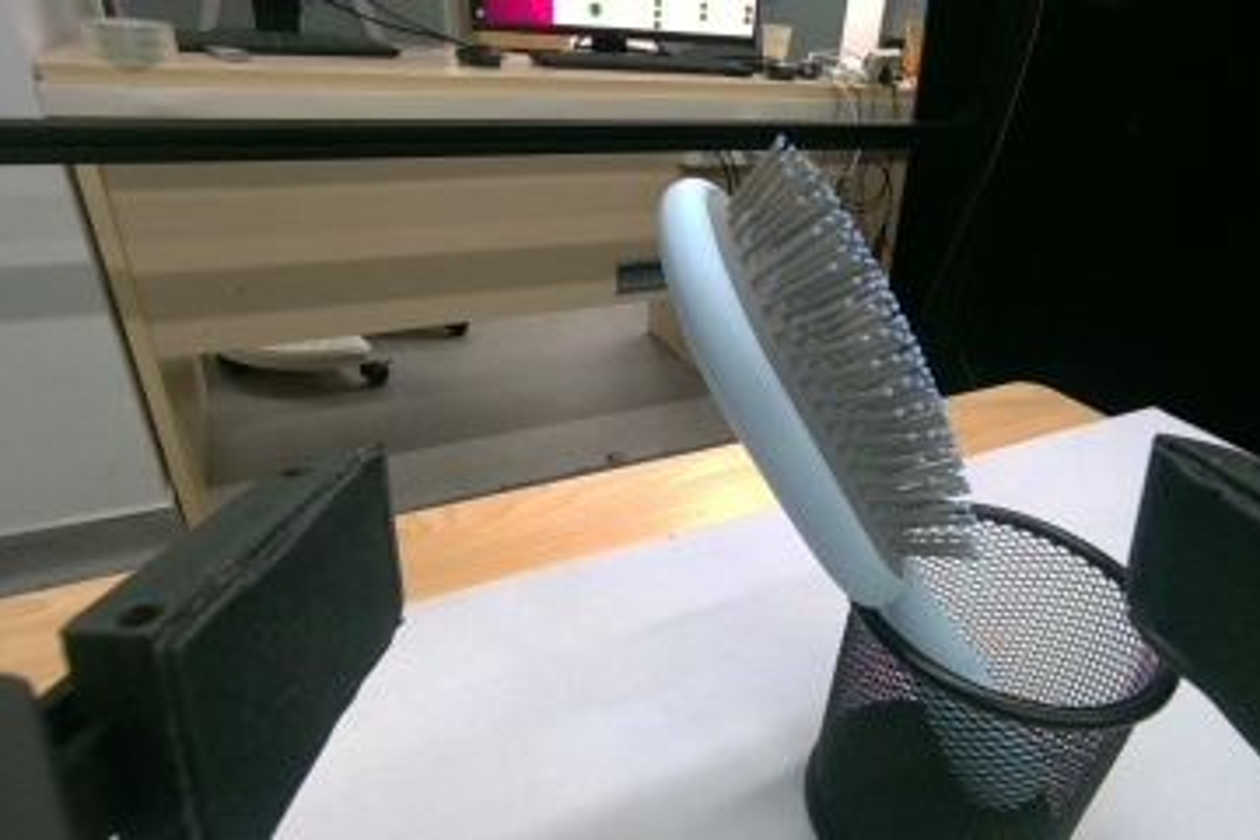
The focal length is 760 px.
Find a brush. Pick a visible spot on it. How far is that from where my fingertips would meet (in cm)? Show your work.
Where the fingertips would meet: pixel (748, 470), depth ~ 11.4 cm
Brush: pixel (803, 344), depth ~ 15.8 cm
Ahead = object depth - fingertip depth = 15.8 - 11.4 = 4.4 cm
Right of the fingertips ~ 1.5 cm
Down from the fingertips ~ -2.3 cm
Total distance = sqrt(ahead**2 + right**2 + down**2) = sqrt(4.4**2 + 1.5**2 + (-2.3)**2) = 5.2 cm
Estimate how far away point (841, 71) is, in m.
1.625
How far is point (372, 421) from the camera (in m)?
1.678
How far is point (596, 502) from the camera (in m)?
0.439
